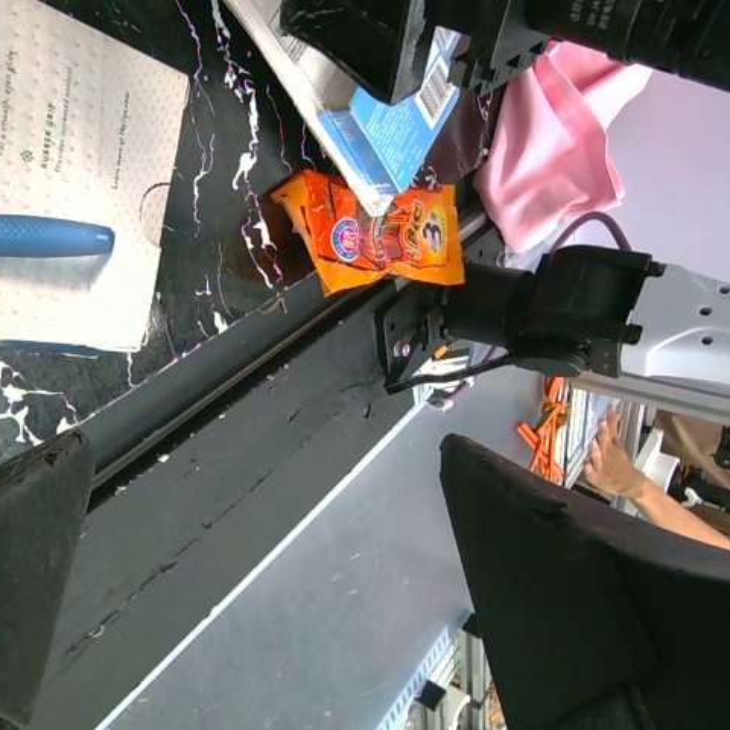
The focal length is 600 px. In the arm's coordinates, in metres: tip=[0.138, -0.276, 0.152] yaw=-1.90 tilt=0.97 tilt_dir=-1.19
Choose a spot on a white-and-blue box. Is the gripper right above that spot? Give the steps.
White-and-blue box: at (385, 140)
Going straight down, the gripper lands at: (36, 354)
Gap right in the picture ≈ 0.197 m
Gap up in the picture ≈ 0.088 m
Picture right, in the arm's axes = (cos(yaw), sin(yaw)) = (cos(-1.90), sin(-1.90)) = (-0.323, -0.946)
Picture up, in the arm's axes = (-sin(yaw), cos(yaw)) = (0.946, -0.323)
Move = gap right × picture right + gap up × picture up = 0.197 × (-0.323, -0.946) + 0.088 × (0.946, -0.323) = (0.020, -0.215) m
New position = tip + move = (0.138, -0.276) + (0.020, -0.215) = (0.158, -0.491) m
Distance to move = √(0.020² + (-0.215)²) = 0.216 m
Lined up (within 0.02 m)? 0.216 ≥ 0.02, so no
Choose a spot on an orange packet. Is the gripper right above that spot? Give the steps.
Orange packet: at (355, 247)
Going straight down, the gripper lands at: (36, 354)
Gap right in the picture ≈ 0.200 m
Gap up in the picture ≈ 0.029 m
Picture right, in the arm's axes = (cos(yaw), sin(yaw)) = (cos(-1.90), sin(-1.90)) = (-0.323, -0.946)
Picture up, in the arm's axes = (-sin(yaw), cos(yaw)) = (0.946, -0.323)
Move = gap right × picture right + gap up × picture up = 0.200 × (-0.323, -0.946) + 0.029 × (0.946, -0.323) = (-0.037, -0.199) m
New position = tip + move = (0.138, -0.276) + (-0.037, -0.199) = (0.101, -0.475) m
Distance to move = √((-0.037)² + (-0.199)²) = 0.202 m
Lined up (within 0.02 m)? 0.202 ≥ 0.02, so no
